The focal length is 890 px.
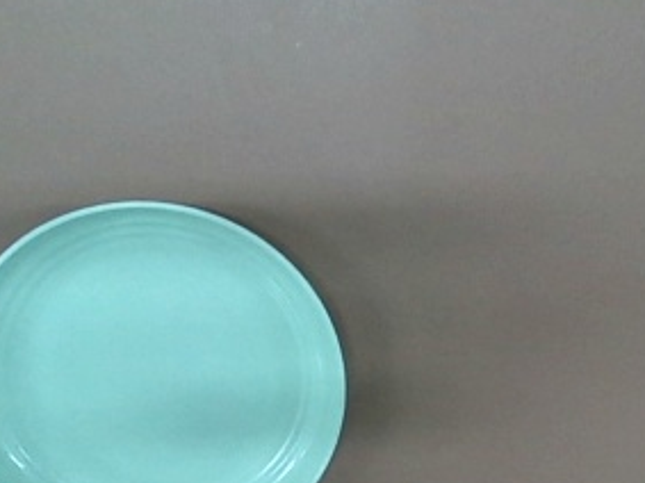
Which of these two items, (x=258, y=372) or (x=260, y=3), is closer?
(x=260, y=3)

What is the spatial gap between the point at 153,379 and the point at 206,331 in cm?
3.9

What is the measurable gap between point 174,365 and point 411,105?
182 mm

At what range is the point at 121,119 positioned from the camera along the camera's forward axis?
1.459ft

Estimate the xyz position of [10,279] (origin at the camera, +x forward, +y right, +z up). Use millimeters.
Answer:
(438, -153, -19)

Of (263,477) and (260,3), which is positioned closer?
(260,3)

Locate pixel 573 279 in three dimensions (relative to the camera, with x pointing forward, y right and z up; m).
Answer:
(0.474, 0.136, -0.021)

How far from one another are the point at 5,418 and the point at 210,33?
222 mm

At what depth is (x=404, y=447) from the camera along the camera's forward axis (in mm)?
489

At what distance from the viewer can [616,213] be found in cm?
46.8

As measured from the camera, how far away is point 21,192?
449 millimetres

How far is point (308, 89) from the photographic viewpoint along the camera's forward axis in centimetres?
44.7

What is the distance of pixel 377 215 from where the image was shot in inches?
18.18

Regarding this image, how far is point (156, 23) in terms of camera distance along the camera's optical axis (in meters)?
0.437

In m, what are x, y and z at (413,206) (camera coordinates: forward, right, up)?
(0.461, 0.047, 0.017)

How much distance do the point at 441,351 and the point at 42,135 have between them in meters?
0.233

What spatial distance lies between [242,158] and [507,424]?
0.208 metres

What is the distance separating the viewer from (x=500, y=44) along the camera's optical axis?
448 millimetres

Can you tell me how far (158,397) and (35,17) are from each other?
197 mm

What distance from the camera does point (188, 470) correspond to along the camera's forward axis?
0.477 meters

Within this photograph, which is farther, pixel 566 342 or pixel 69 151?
pixel 566 342
